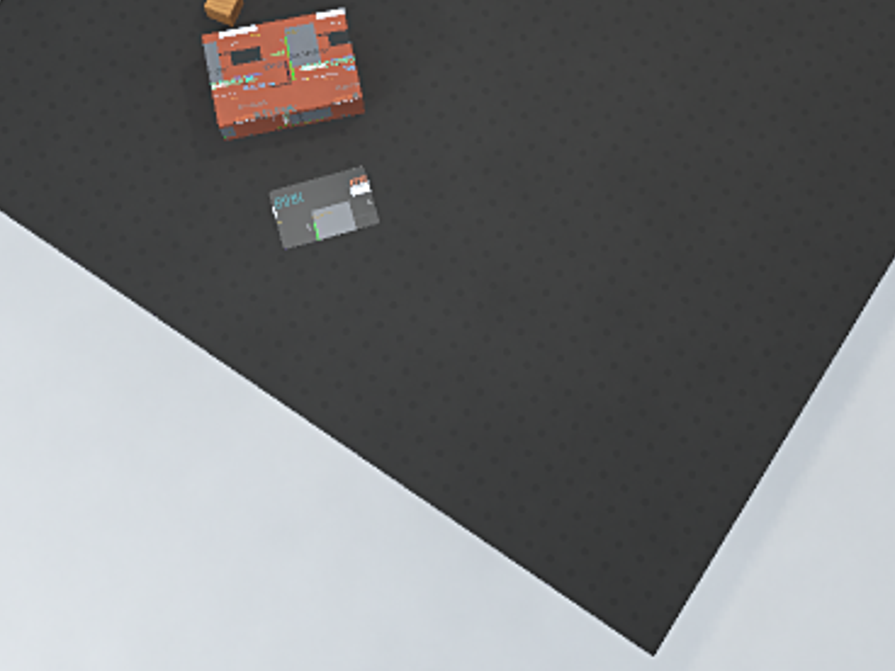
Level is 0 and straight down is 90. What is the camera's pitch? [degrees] 81 degrees
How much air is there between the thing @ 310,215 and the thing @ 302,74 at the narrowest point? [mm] 48 mm
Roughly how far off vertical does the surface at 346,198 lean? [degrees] 90 degrees
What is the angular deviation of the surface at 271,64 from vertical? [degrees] 90 degrees
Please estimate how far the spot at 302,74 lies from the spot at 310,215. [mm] 122 mm
